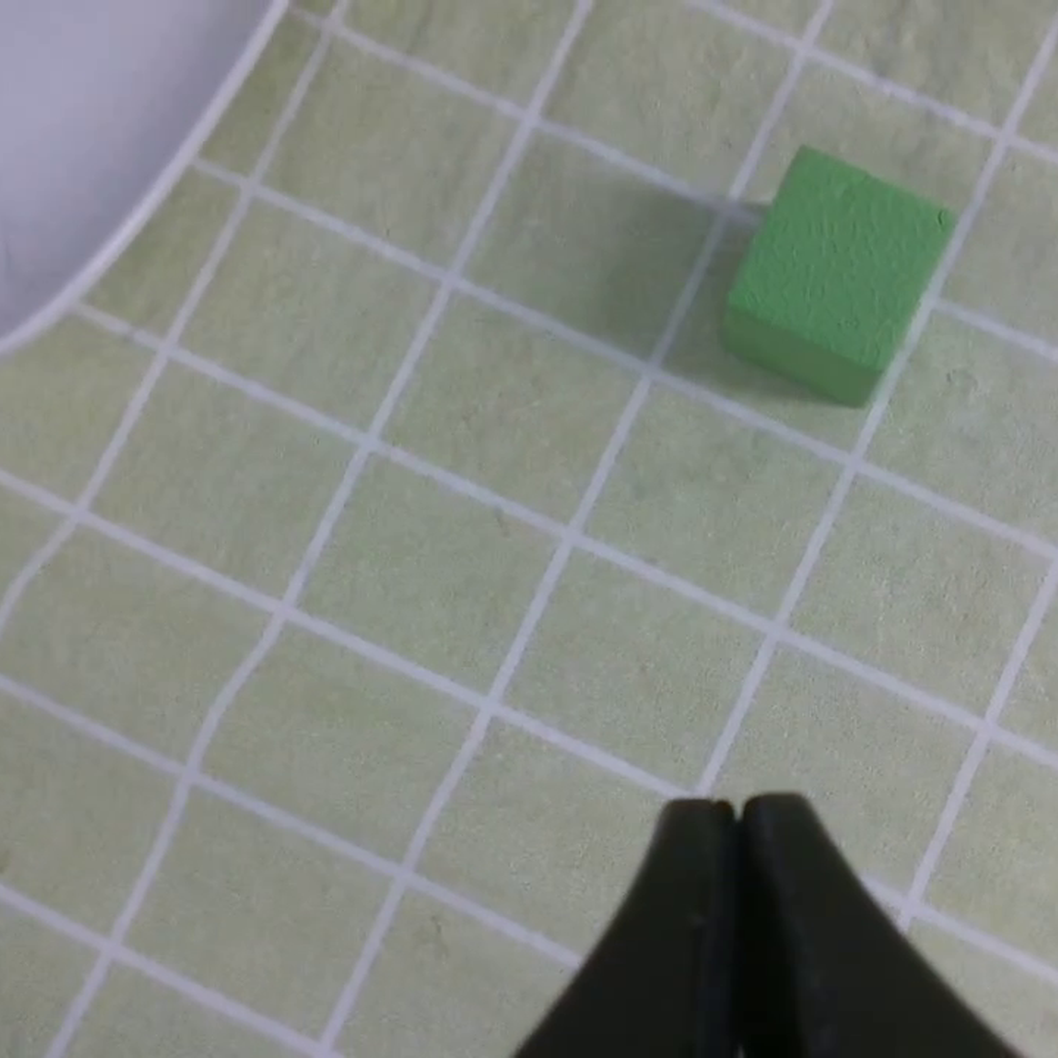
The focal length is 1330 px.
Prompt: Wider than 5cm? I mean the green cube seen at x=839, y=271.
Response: Nope.

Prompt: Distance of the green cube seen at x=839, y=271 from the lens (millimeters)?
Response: I'd estimate 263mm.

